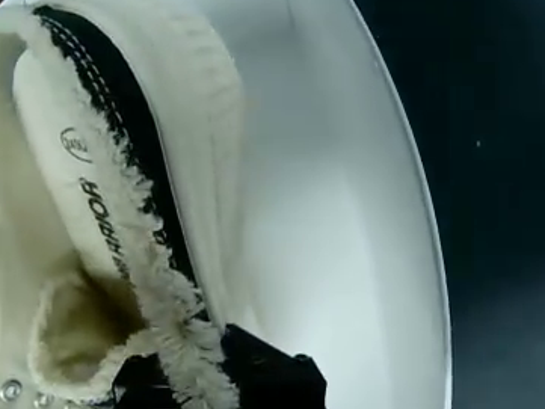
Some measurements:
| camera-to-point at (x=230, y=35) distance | 7.8 inches |
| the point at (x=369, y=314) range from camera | 8.0 inches |
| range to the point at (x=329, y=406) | 8.1 inches |
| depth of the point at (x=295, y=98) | 8.2 inches |
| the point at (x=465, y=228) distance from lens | 7.6 inches |
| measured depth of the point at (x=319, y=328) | 8.2 inches |
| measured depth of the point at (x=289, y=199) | 8.3 inches |
